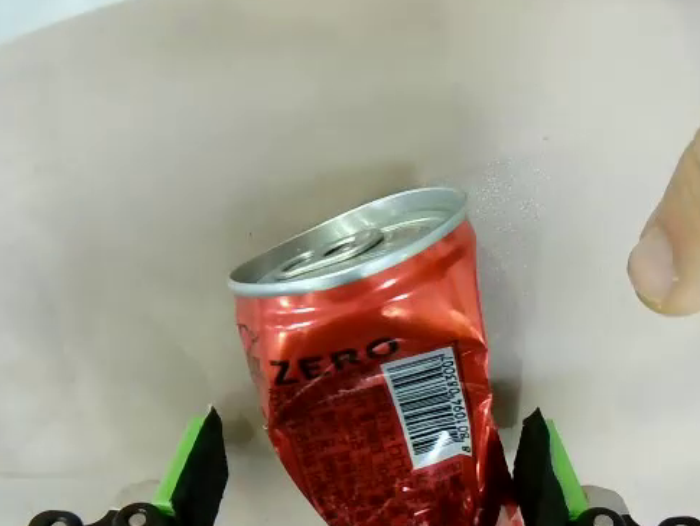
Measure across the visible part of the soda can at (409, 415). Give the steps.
True span ≈ 4.4 cm
Opposite edges: (271, 439), (491, 401)
Apparent span = √((491 − 271)² + (439 − 401)²) = 223 px
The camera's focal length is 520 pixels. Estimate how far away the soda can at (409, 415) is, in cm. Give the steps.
Distance = focal length × true span ÷ apparent span = 520 × 4.4 ÷ 223 = 10.3 cm
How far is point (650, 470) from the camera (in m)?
0.158
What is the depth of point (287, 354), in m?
0.092
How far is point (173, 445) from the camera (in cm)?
15.1
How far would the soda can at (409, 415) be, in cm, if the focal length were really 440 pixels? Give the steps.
Distance = focal length × true span ÷ apparent span = 440 × 4.4 ÷ 223 = 8.7 cm
